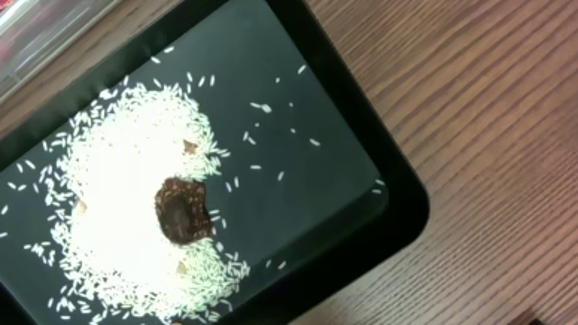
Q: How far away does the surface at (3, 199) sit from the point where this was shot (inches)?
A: 11.5 in
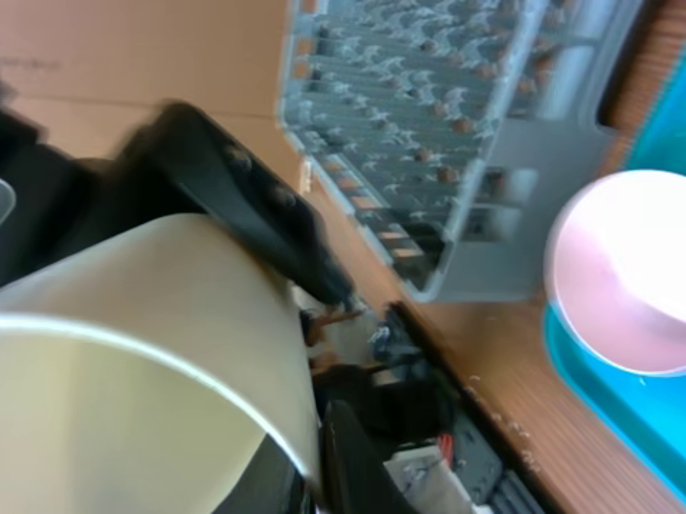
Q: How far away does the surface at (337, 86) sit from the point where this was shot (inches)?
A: 25.3 in
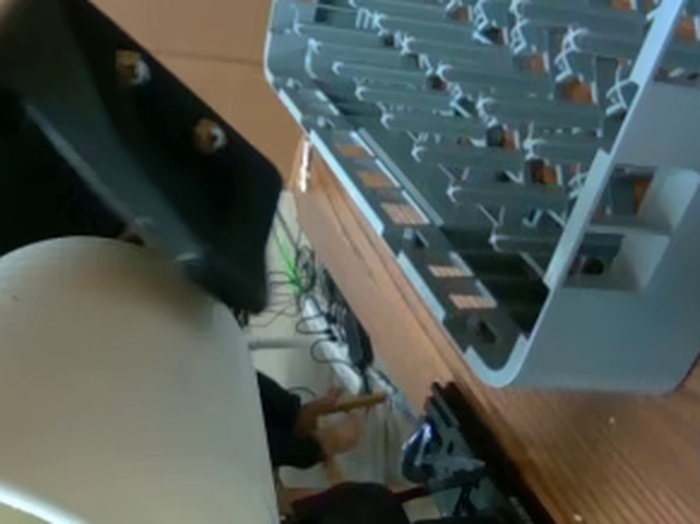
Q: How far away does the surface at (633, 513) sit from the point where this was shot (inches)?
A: 17.4 in
